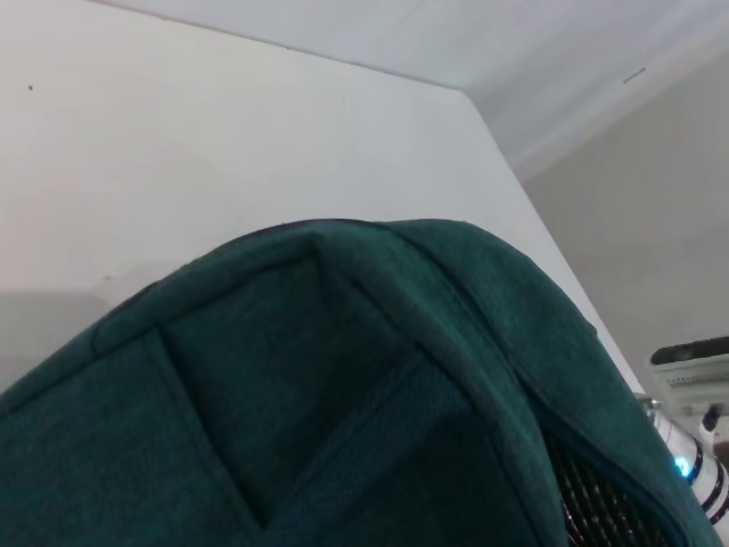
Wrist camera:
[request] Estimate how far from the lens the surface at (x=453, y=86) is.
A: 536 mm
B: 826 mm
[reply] B
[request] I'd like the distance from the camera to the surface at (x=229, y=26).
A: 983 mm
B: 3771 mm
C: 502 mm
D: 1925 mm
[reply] C
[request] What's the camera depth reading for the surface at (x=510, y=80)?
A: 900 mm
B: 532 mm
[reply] A
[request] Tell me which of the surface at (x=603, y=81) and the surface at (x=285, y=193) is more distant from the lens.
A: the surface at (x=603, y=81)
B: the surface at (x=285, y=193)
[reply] A
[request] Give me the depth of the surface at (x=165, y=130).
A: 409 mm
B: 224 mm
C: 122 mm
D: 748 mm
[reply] A
